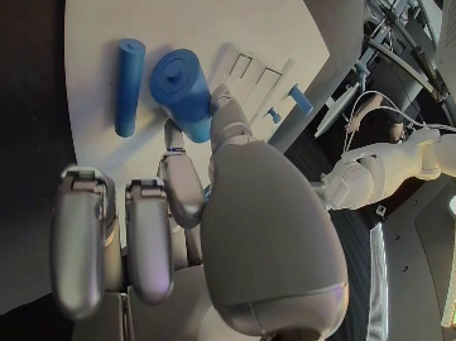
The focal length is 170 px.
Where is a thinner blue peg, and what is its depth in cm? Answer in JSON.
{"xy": [128, 86], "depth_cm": 8.8}
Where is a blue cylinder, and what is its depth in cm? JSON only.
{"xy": [182, 92], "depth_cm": 9.8}
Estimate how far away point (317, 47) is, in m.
0.22
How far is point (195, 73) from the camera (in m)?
0.10
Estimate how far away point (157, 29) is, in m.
0.09
